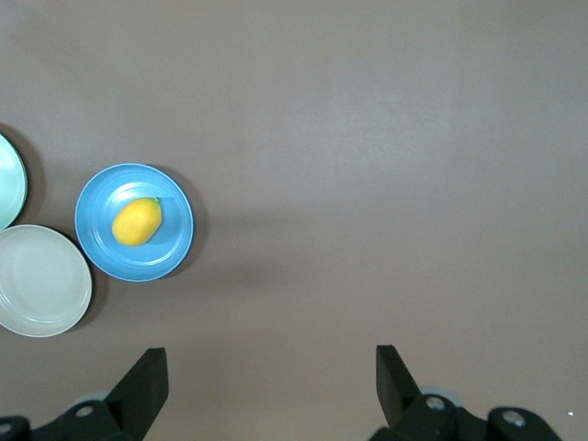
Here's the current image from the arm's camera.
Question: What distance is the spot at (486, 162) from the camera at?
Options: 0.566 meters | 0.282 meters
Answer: 0.566 meters

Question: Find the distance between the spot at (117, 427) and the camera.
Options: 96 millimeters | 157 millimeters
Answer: 96 millimeters

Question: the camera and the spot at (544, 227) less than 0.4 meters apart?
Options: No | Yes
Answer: No

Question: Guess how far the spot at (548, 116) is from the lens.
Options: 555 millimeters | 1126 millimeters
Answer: 555 millimeters

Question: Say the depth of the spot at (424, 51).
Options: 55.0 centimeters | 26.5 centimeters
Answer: 55.0 centimeters

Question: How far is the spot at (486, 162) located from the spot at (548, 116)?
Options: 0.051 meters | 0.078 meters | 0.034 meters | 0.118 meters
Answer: 0.118 meters

